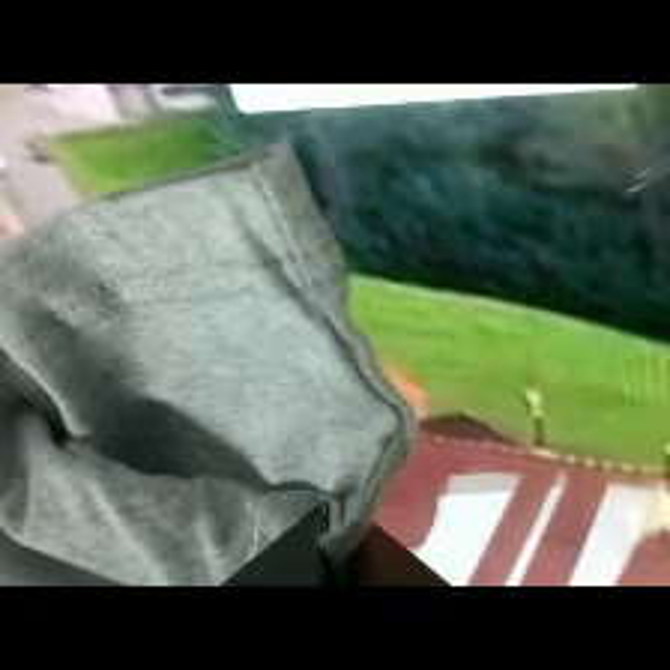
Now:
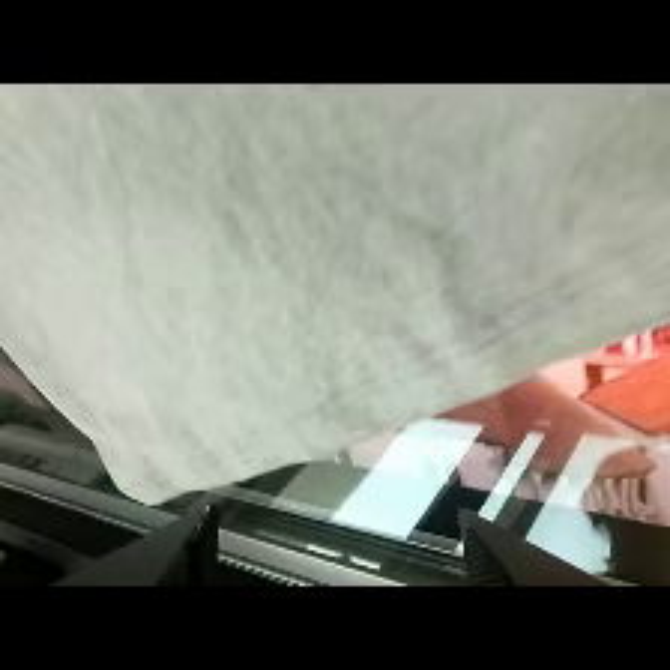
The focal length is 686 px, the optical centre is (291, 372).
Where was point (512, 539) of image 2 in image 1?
on the gripper
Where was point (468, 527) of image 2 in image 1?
on the gripper
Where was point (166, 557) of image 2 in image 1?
on the gripper
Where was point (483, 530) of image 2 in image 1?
on the gripper
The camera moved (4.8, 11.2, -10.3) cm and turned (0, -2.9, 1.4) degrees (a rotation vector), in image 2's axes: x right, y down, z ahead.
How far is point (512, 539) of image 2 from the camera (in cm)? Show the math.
Match in image 1: it moves with the camera, so can't triangulate
Depth by eye ≈ 16.5 cm
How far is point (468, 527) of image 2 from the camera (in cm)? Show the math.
Match in image 1: it moves with the camera, so can't triangulate
Depth by eye ≈ 18.4 cm
